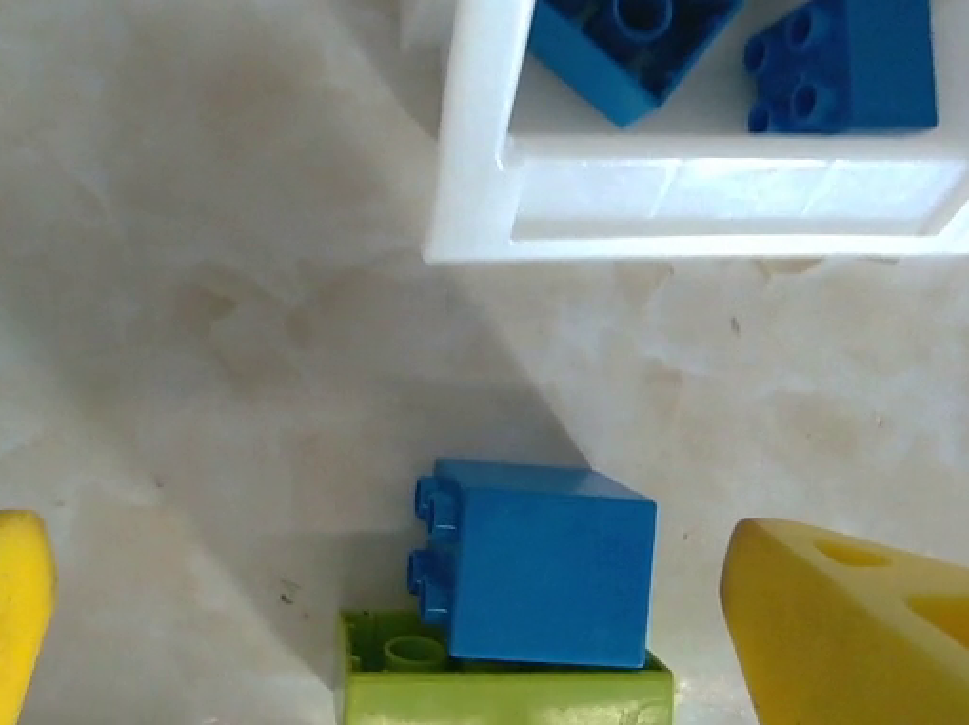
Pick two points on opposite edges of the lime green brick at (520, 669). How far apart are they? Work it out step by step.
Real size ≈ 6.3 cm
Edges: (345, 669), (669, 669)
Size in the image = 669 − 345 = 324 px
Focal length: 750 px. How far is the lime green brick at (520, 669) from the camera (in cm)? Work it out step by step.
Depth = focal length × real size ÷ size in the image = 750 × 6.3 ÷ 324 = 14.6 cm
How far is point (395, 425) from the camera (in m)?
0.171
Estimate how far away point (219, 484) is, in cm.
16.7
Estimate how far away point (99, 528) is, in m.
0.163
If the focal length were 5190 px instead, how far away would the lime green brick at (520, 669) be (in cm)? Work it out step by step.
Depth = focal length × real size ÷ size in the image = 5190 × 6.3 ÷ 324 = 100.9 cm
